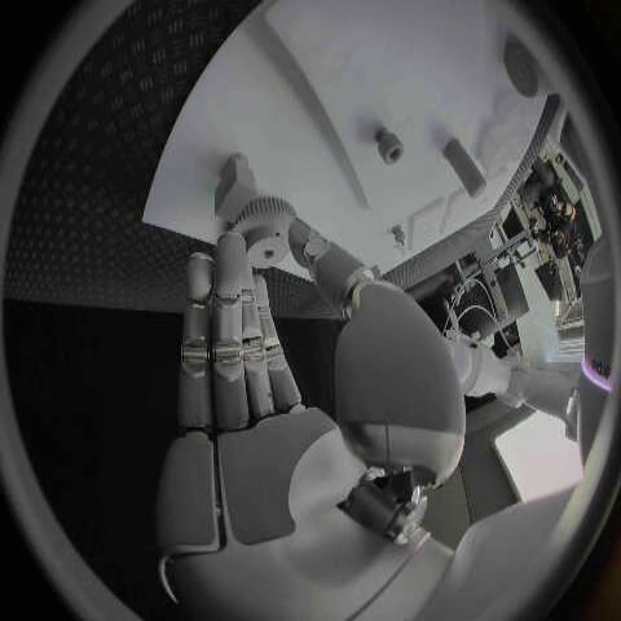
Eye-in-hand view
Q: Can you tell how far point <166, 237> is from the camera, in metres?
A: about 0.106 m
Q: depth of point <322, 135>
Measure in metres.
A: about 0.084 m
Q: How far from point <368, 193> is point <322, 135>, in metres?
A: about 0.057 m
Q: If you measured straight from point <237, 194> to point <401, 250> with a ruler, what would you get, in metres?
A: about 0.261 m
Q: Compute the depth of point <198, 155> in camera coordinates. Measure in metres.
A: about 0.069 m
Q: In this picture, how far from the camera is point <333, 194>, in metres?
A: about 0.130 m
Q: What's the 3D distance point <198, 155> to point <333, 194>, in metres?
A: about 0.101 m
